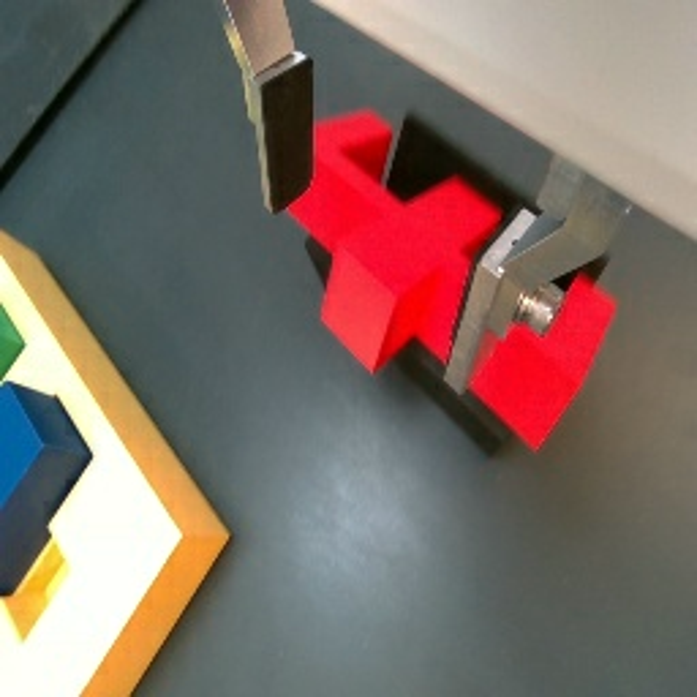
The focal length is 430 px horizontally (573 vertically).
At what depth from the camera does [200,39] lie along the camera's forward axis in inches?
13.43

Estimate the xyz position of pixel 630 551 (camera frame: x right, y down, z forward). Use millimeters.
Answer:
(138, 72, 201)

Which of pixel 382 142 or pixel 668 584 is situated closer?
pixel 668 584

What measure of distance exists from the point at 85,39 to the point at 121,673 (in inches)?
14.18

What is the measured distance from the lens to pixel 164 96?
0.34 m

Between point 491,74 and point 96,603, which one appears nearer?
point 491,74

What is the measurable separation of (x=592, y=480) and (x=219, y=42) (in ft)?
1.13

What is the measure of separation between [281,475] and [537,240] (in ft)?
0.59

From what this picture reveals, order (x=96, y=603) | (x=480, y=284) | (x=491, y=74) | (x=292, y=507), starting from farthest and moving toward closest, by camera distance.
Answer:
(x=292, y=507), (x=96, y=603), (x=480, y=284), (x=491, y=74)

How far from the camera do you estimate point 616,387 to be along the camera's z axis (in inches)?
8.62

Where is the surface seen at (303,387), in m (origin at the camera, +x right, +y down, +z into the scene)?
(-0.022, 0.016, 0.255)

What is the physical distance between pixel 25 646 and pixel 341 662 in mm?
149

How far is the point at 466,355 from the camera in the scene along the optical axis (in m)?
0.13

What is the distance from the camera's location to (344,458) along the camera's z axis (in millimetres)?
240

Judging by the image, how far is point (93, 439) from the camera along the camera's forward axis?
0.21 meters

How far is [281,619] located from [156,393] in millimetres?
133

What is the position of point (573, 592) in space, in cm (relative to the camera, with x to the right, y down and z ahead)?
(11.2, 8.7, 20.2)

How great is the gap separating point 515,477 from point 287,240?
17.4 cm

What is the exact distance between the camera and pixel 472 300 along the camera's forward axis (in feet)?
0.39

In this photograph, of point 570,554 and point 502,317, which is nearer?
point 502,317

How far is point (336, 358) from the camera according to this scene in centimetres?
25.5

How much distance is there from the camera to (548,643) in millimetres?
200

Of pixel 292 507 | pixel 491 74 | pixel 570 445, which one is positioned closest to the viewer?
pixel 491 74
